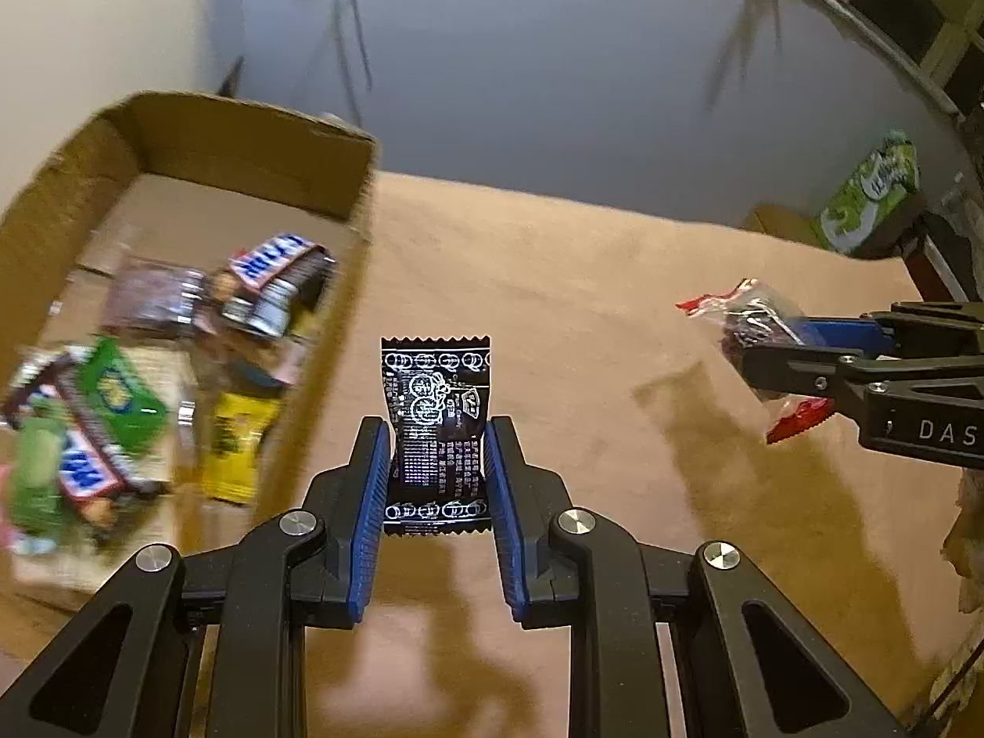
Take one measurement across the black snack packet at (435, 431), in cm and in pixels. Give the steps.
Physical span ≈ 5.0 cm
Edges: (435, 339), (437, 535)
Span in the image = √((437 − 435)² + (535 − 339)²) = 196 px
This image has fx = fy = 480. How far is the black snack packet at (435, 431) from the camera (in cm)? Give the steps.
Depth = focal length × physical span ÷ span in the image = 480 × 5.0 ÷ 196 = 12.2 cm
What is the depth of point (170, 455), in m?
0.146
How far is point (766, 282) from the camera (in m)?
0.303
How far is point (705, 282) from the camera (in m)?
0.289
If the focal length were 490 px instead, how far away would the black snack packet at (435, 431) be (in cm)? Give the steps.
Depth = focal length × physical span ÷ span in the image = 490 × 5.0 ÷ 196 = 12.5 cm
